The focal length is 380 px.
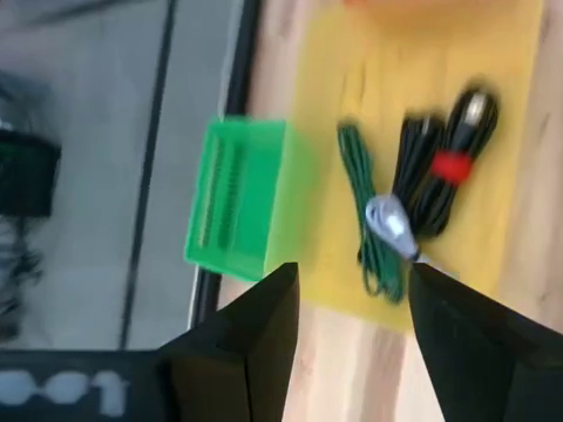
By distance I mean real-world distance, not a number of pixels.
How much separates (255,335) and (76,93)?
109.41 inches

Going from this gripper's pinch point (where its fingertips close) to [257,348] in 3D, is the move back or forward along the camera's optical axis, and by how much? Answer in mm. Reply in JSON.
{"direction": "back", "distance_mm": 45}

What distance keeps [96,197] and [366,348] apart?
2.151 meters

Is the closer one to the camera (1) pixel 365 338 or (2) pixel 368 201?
(2) pixel 368 201

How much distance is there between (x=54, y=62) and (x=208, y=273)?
2.805 m

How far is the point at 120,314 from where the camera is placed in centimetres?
197.4

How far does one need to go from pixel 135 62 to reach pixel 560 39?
7.194 ft

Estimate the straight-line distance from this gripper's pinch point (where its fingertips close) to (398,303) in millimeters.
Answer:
213

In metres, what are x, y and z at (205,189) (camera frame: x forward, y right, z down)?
(0.418, -0.080, -0.023)

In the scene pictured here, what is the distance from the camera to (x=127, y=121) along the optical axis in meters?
2.101

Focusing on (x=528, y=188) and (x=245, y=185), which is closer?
(x=528, y=188)

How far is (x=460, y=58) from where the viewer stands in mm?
315

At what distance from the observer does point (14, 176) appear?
232.4 centimetres

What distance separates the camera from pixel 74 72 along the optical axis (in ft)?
8.144

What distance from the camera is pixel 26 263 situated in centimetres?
258.3

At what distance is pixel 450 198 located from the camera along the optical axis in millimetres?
295

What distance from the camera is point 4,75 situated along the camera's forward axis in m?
2.592

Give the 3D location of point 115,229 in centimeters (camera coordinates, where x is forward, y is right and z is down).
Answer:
(206.1, -85.2, 9.5)

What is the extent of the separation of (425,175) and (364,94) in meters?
0.111

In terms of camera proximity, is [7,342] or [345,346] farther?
[7,342]

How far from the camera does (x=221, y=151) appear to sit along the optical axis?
42.1cm

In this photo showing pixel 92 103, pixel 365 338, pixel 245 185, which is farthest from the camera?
pixel 92 103

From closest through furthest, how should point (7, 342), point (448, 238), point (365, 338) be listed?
point (448, 238), point (365, 338), point (7, 342)

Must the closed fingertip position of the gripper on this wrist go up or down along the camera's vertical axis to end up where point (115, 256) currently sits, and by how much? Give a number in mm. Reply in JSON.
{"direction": "down", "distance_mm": 212}

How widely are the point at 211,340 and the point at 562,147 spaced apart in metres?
0.308

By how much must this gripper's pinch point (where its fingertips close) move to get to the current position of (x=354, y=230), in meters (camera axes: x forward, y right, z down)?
(0.253, 0.049, -0.002)

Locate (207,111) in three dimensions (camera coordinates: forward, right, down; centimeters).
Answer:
(174.2, -32.7, -44.2)
